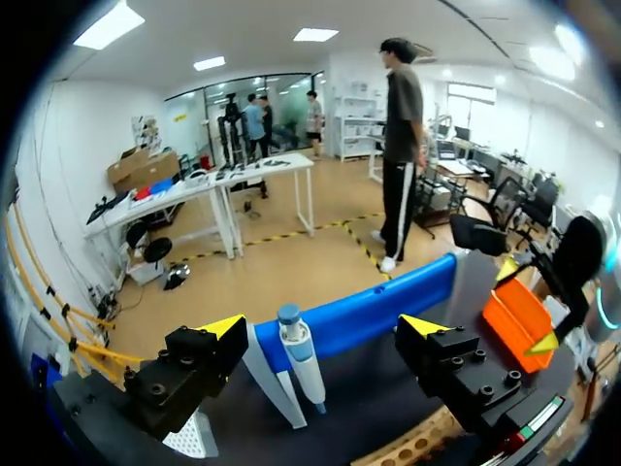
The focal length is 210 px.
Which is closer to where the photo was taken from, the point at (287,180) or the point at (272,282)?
point at (272,282)

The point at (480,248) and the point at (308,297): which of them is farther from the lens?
point at (308,297)

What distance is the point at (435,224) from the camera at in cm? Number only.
213

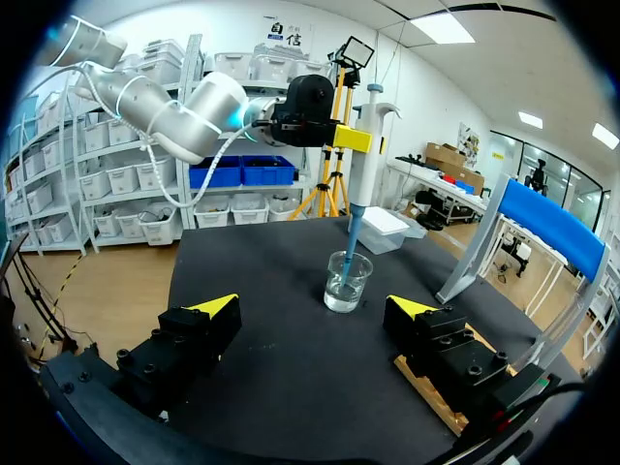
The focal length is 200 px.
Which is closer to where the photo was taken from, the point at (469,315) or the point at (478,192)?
point at (469,315)

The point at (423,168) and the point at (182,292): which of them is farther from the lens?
point at (423,168)

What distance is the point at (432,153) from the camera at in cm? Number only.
272

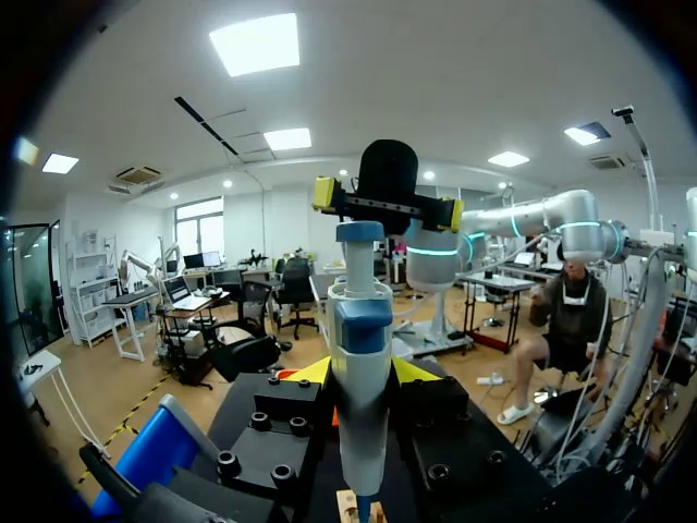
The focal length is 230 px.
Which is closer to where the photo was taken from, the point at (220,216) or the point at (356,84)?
point at (356,84)

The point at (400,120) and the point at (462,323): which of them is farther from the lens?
point at (462,323)

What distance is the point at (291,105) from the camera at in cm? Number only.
184

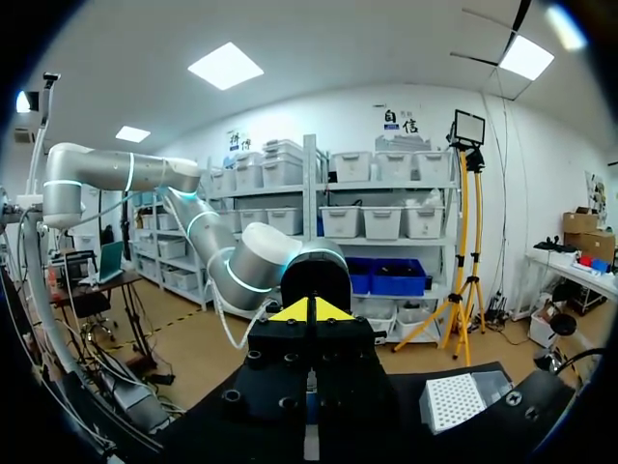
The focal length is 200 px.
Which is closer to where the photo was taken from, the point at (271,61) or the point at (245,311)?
point at (245,311)

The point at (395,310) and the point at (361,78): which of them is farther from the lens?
point at (361,78)

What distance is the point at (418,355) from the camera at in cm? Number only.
124

